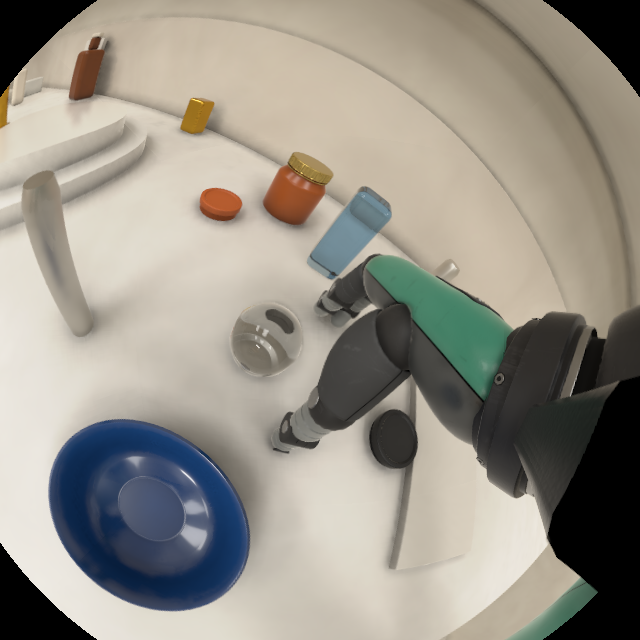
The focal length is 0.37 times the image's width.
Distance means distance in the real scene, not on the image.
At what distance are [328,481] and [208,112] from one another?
27.83 inches

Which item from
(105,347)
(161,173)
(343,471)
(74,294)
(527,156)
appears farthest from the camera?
(527,156)

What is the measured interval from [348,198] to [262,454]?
549 millimetres

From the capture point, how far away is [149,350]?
0.152m

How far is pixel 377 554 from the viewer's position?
0.470 ft

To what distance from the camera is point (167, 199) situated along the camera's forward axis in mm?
240

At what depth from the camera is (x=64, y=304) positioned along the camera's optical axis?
0.087 m

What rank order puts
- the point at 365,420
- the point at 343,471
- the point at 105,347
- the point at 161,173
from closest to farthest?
the point at 105,347
the point at 343,471
the point at 365,420
the point at 161,173

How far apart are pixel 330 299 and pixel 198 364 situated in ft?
0.418

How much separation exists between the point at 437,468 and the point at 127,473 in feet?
1.040

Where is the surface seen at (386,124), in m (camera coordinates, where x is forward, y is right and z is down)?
(0.369, 0.143, -0.422)

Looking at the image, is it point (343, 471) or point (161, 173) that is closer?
point (343, 471)

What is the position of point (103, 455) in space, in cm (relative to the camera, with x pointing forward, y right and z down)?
(8.1, -13.1, 8.2)

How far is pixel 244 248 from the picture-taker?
0.885 feet

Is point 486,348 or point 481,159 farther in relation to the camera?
point 481,159

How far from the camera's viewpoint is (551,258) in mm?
437

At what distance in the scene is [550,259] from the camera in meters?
0.440

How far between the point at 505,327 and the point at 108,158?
1.449 ft

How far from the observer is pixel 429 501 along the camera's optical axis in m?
0.195

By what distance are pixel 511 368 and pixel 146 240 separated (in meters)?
0.299

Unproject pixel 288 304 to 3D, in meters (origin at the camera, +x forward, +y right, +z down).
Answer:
(0.261, -0.035, -0.017)

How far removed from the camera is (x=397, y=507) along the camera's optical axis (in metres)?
0.186

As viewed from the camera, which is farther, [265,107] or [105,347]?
[265,107]
